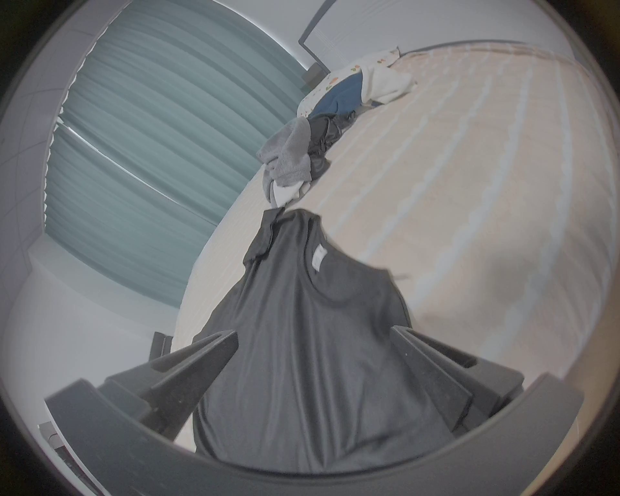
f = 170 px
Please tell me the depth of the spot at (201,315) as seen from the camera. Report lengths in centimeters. About 53.5 cm
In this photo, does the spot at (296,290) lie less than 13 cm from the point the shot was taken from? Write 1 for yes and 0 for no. 0
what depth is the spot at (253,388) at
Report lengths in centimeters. About 20.1 cm
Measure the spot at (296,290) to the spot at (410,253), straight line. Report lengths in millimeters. About 157 mm
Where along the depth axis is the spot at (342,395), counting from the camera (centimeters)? About 12.6 cm
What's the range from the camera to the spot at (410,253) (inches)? About 6.0 in
